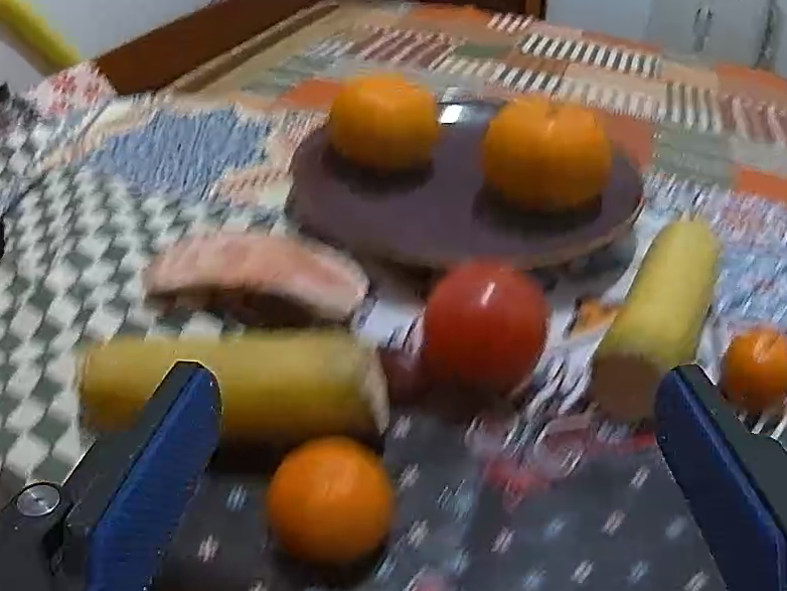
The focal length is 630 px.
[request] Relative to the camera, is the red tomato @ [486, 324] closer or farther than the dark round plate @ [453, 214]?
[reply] closer
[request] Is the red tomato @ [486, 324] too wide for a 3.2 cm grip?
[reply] yes
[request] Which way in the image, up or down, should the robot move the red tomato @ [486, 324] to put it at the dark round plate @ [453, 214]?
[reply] up
